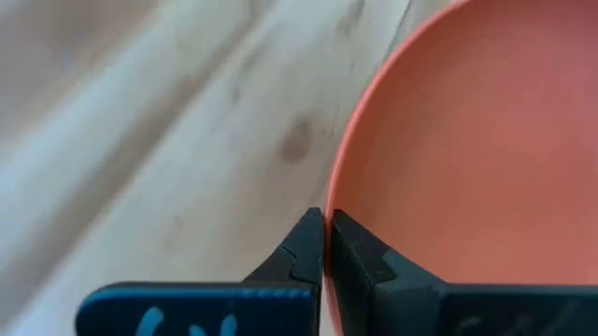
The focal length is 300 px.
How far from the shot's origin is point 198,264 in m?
0.157

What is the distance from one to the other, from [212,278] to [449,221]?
0.400ft

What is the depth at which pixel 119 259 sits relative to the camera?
14.0cm

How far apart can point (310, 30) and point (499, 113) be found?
136 mm

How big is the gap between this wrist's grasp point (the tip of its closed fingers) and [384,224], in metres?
0.028

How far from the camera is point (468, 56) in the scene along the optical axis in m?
0.129

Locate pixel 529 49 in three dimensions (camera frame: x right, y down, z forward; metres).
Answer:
(0.103, -0.055, 0.135)

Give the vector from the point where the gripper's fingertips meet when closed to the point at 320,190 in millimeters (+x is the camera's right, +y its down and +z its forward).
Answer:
(3, -6, 92)

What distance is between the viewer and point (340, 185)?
11.1cm

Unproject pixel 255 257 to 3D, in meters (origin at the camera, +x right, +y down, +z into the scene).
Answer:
(-0.026, 0.049, 0.173)

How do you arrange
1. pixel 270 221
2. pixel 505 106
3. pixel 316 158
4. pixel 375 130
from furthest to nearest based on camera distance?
pixel 316 158 → pixel 270 221 → pixel 505 106 → pixel 375 130

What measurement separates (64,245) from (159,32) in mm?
116

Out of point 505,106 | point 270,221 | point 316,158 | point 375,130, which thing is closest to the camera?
point 375,130

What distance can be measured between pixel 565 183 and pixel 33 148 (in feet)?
0.819

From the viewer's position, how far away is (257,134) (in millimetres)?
184

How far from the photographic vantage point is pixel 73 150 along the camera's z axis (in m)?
0.138

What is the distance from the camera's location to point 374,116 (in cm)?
11.7

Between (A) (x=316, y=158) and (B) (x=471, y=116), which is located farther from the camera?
(A) (x=316, y=158)

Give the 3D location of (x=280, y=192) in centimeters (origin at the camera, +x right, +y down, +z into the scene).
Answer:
(-1.2, 1.3, 18.6)

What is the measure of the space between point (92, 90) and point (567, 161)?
23.4 cm

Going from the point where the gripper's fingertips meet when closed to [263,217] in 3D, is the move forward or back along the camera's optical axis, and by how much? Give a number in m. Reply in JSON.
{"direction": "forward", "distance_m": 0.069}

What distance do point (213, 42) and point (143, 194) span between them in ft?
0.317

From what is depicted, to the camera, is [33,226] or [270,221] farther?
[270,221]

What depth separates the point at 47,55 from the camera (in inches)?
5.43

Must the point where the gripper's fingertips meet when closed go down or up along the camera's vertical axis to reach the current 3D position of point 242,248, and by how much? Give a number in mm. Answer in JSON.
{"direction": "down", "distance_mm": 25}

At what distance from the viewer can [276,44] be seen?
0.657 feet

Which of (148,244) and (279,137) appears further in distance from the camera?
(279,137)
